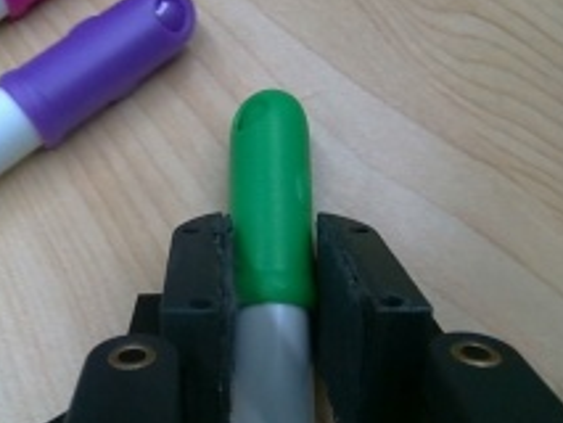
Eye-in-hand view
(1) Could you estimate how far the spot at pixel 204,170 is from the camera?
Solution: 125 mm
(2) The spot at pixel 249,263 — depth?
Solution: 89 mm
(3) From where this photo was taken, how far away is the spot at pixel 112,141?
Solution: 126 mm
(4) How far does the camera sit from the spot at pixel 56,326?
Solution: 106 mm
